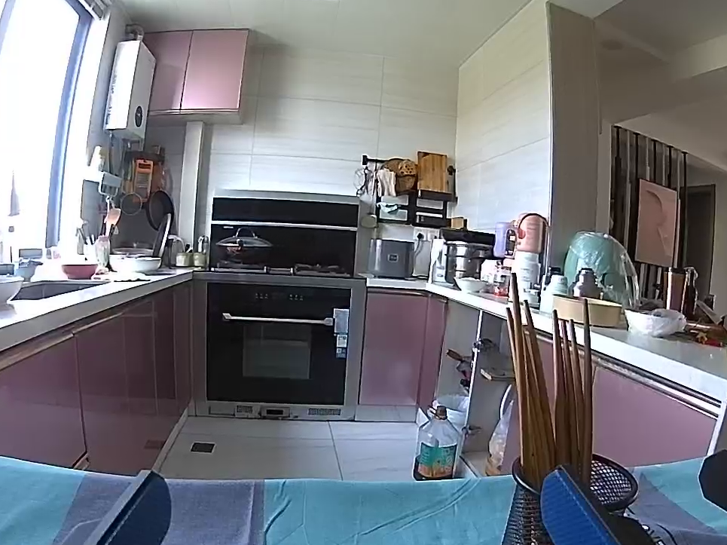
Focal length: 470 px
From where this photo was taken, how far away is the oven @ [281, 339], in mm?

Looks like 2424 mm.

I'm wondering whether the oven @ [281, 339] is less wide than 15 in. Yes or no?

no

